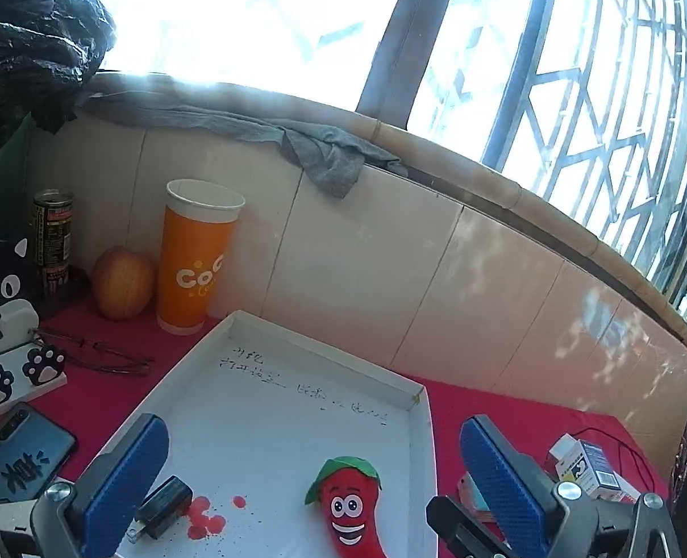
camera depth of the black charger plug at pixel (162, 508)	0.17 meters
the dark can at pixel (53, 238) ↔ the orange paper cup at pixel (196, 265) distance	0.18 meters
est. distance the spot at pixel (542, 218) to the shallow white tray at pixel (290, 440)	0.46 meters
3D dist the black charger plug at pixel (162, 508) to the apple at pixel (123, 283)	0.25 meters
range to the shallow white tray at pixel (290, 440)	0.30 meters
